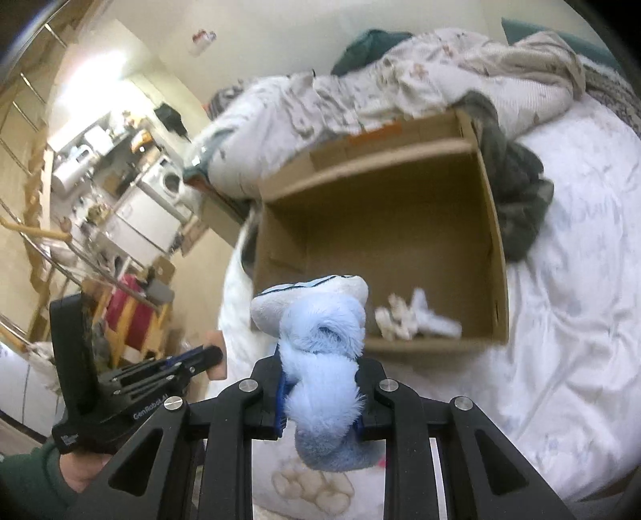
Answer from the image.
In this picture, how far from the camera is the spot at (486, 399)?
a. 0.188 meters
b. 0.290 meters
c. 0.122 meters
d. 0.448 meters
a
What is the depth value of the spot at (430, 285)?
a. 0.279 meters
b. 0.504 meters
a
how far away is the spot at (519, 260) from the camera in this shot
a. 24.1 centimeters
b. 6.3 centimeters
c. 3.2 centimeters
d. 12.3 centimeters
a
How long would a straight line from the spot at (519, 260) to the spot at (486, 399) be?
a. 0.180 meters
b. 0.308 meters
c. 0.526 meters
a
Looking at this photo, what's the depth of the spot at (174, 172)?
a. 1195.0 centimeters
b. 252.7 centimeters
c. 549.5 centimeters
b
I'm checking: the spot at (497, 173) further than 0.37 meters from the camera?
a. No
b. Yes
a
